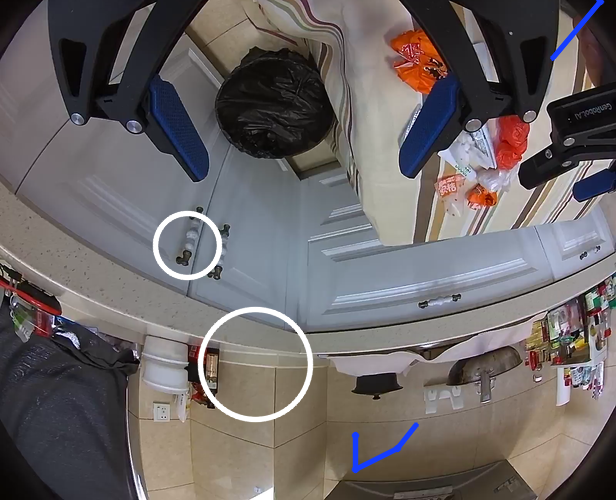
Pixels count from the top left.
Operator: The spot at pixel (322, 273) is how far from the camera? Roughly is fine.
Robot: 75 cm
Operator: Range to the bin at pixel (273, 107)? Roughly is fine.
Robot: 52 cm
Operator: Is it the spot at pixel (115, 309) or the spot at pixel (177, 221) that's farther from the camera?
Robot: the spot at pixel (177, 221)
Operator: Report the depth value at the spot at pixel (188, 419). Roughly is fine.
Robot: 74 cm
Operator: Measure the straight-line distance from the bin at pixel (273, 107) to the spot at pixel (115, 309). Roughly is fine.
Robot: 55 cm
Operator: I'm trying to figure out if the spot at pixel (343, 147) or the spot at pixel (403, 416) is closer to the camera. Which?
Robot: the spot at pixel (343, 147)
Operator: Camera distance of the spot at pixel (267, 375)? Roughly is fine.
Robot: 72 cm
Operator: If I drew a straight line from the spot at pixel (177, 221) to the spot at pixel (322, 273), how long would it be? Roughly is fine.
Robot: 48 cm
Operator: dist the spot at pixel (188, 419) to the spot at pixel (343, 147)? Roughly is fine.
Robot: 119 cm
